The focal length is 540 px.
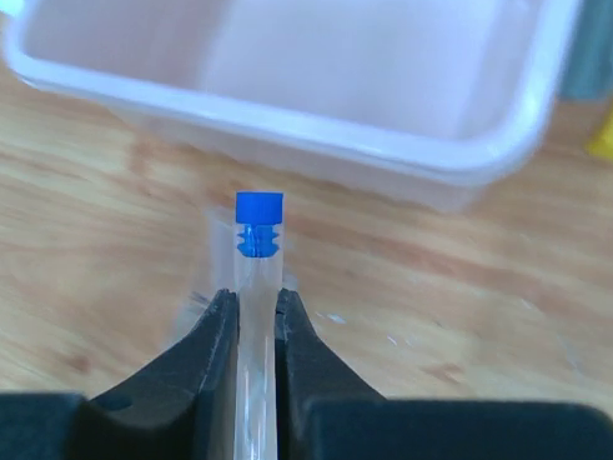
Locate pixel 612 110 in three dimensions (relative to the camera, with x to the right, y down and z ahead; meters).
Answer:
(0.187, -0.073, 0.337)

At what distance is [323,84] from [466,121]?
0.352 ft

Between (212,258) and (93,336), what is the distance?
0.366 feet

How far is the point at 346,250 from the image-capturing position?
36.5 centimetres

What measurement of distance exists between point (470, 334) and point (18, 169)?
39.7 cm

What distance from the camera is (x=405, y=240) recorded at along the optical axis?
0.357 meters

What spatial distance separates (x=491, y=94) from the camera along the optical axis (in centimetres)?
35.9

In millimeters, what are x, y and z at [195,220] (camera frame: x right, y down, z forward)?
(-84, -7, 402)

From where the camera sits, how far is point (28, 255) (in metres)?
0.435

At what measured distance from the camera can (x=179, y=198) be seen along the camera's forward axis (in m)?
0.411

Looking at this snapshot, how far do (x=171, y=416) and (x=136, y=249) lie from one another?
0.363m

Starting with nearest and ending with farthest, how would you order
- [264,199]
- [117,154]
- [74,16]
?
[264,199] → [74,16] → [117,154]

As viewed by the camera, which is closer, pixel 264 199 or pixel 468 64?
pixel 264 199

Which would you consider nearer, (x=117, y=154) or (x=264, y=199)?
(x=264, y=199)

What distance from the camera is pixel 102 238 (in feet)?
1.378

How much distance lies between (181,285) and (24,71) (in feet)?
0.575

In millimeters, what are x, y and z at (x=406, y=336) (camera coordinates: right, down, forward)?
(62, 67, 340)

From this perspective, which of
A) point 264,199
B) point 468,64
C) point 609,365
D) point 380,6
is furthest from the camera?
point 380,6

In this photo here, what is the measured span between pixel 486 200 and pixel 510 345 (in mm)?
92

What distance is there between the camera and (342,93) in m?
0.395

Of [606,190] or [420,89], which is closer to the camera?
[606,190]

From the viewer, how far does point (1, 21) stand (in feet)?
1.706

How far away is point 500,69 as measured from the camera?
1.185ft
